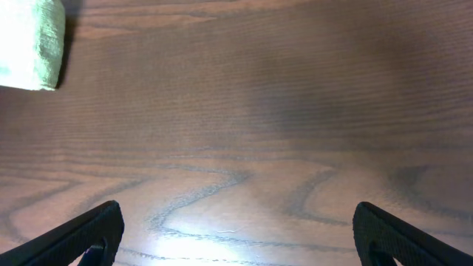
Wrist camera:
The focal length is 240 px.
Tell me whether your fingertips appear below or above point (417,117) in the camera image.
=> below
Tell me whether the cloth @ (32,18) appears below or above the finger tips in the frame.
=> above
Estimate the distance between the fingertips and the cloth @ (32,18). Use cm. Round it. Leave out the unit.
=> 33
